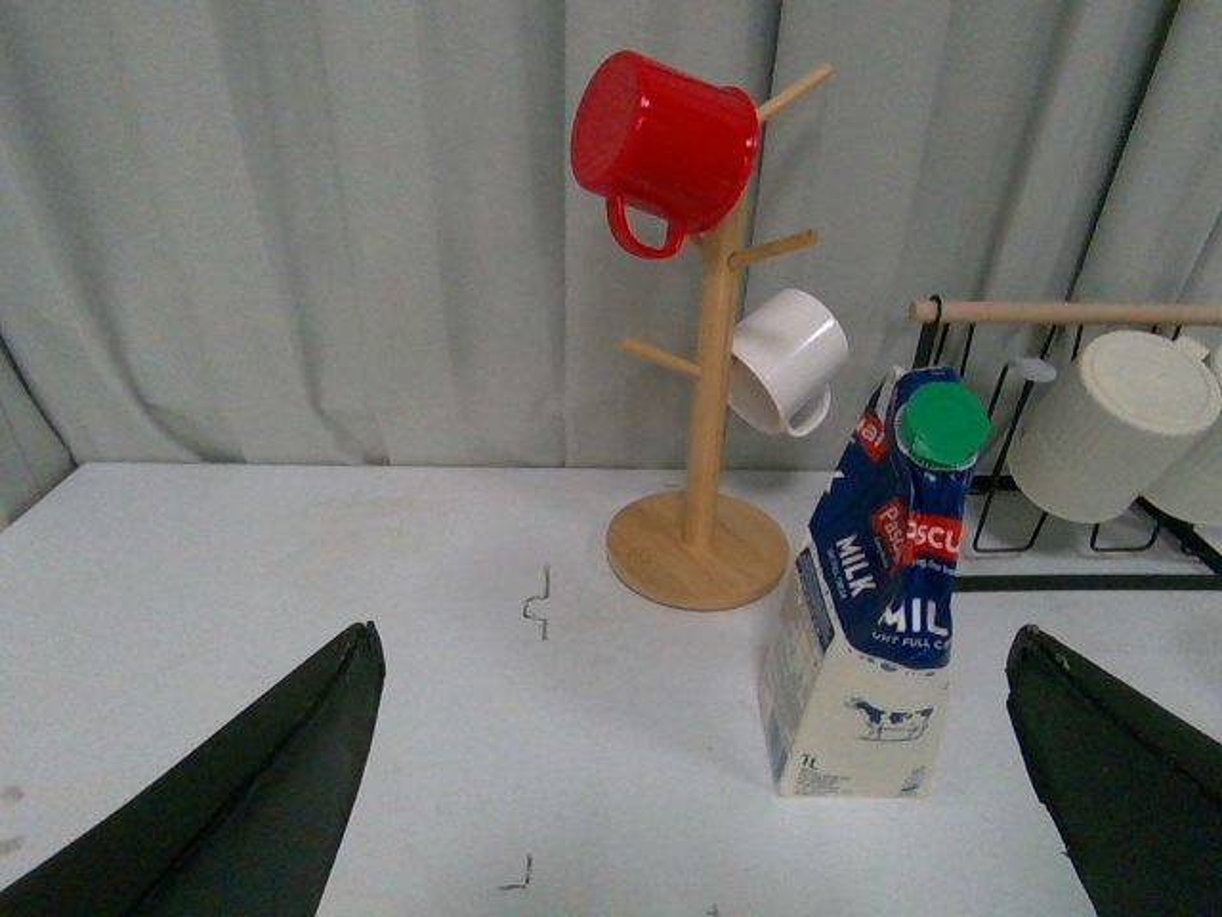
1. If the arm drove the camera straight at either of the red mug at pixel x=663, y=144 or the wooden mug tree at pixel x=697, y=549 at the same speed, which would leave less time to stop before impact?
the red mug
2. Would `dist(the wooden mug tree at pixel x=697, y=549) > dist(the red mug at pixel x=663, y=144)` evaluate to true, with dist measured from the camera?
yes
